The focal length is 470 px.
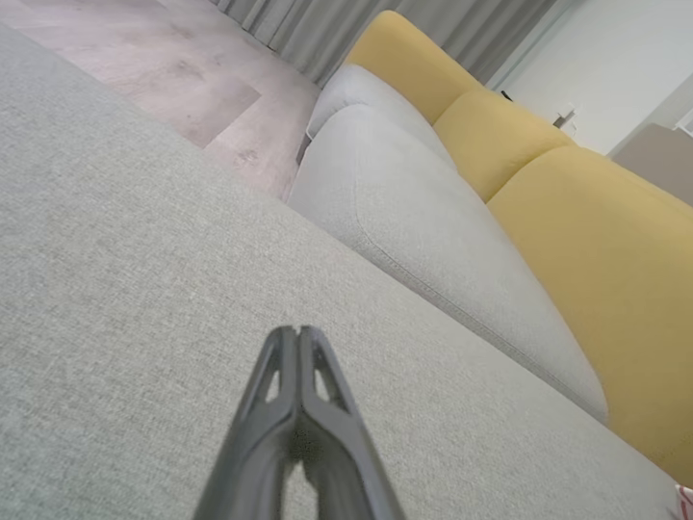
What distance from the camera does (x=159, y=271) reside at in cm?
21.7

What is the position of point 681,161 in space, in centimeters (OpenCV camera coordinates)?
(102.0, -29.8, 155.7)

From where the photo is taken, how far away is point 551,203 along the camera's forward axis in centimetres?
141.1

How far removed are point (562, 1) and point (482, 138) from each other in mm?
1866

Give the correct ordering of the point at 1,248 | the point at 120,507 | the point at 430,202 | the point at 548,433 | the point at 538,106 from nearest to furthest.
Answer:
the point at 120,507
the point at 1,248
the point at 548,433
the point at 430,202
the point at 538,106

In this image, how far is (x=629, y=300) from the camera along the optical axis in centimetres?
96.5

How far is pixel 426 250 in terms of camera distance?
0.684m

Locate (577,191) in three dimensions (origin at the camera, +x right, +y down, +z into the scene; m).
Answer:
(0.621, -0.183, 1.361)

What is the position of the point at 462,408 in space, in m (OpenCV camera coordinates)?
(0.075, 0.097, 0.309)

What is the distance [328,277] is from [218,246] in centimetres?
9.2

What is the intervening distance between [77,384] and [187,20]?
2748mm

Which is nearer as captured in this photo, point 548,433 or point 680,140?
point 548,433

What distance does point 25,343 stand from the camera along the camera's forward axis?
0.146m

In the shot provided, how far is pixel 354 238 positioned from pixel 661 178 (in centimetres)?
136.9

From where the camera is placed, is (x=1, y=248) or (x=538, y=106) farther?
(x=538, y=106)

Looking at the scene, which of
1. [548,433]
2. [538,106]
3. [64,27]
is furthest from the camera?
[538,106]

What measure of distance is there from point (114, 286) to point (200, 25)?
109.66 inches

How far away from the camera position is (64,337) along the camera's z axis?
157 mm

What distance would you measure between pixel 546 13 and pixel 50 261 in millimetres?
3929

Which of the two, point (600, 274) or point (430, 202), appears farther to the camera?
point (600, 274)

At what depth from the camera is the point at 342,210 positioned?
708 millimetres

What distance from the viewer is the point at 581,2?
3025 mm

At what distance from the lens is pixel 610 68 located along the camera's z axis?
7.409ft
